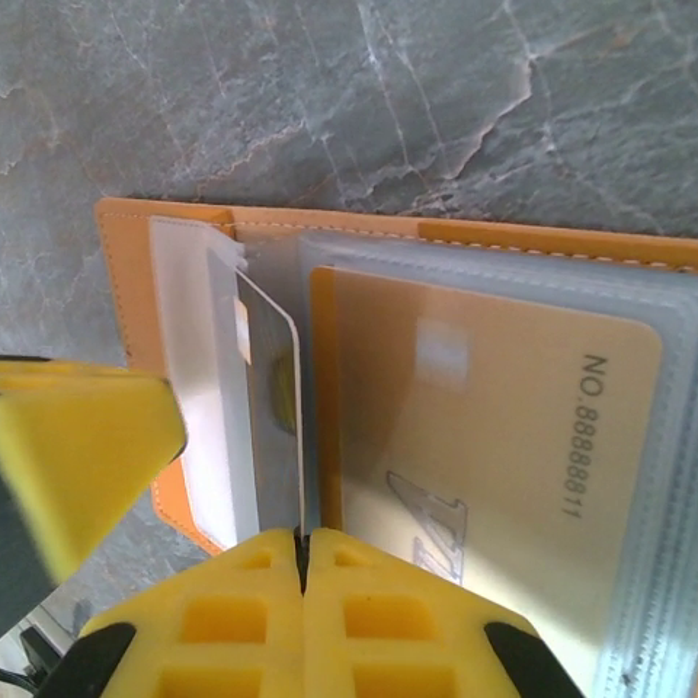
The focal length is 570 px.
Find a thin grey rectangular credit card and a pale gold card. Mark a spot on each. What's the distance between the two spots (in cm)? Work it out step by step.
Thin grey rectangular credit card: at (266, 333), depth ≈ 9.9 cm
Pale gold card: at (483, 418), depth ≈ 8.3 cm
Gap across the image ≈ 3.5 cm
Depth gap = 9.9 - 8.3 = 1.6 cm
Total distance = sqrt(gap across the image^2 + depth gap^2) = sqrt(3.5^2 + 1.6^2) = 3.8 cm
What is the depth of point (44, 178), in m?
0.181
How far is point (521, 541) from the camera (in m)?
0.085
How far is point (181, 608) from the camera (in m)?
0.067
